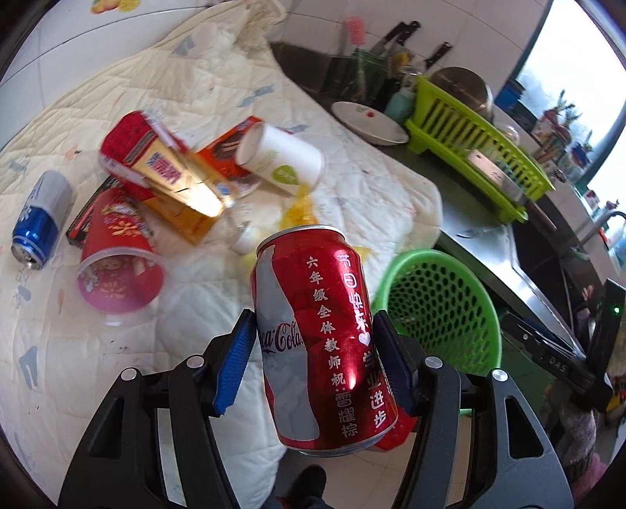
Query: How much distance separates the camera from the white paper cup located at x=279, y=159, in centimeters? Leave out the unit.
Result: 22.8
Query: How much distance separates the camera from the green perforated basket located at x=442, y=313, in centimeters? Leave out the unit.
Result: 44.1
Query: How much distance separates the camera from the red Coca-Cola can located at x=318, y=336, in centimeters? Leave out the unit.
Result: 9.5
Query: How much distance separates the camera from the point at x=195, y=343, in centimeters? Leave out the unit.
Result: 17.4
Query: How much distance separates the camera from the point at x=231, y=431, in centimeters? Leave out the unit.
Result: 14.3
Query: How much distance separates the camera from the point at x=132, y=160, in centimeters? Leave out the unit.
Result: 14.6
